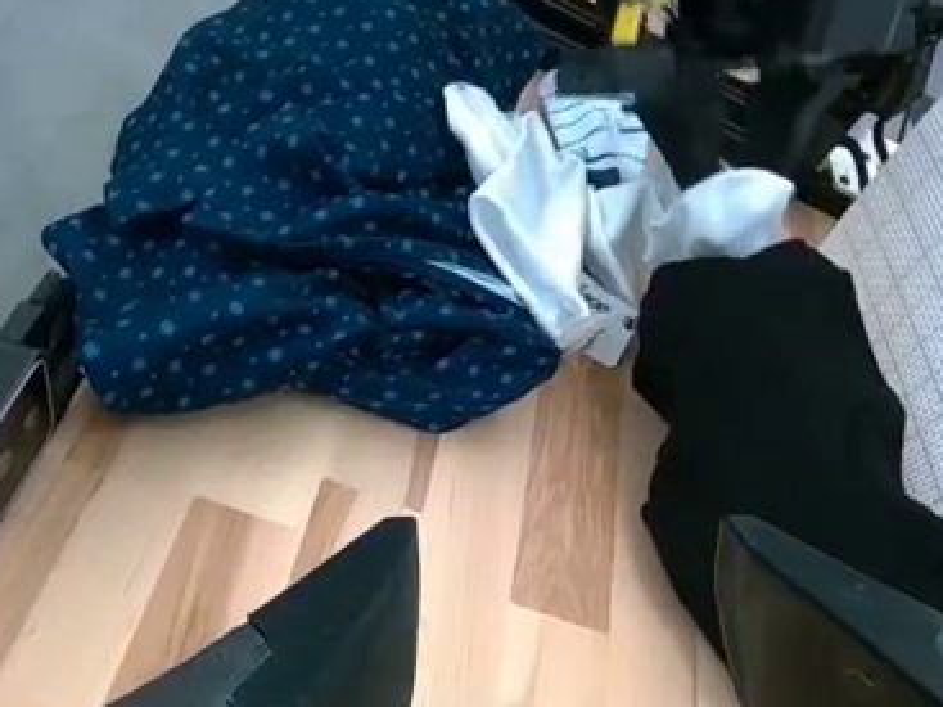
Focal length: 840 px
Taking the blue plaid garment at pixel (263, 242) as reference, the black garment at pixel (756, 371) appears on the right side in the photo.
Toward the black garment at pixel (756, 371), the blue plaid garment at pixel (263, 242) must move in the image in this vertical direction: down.
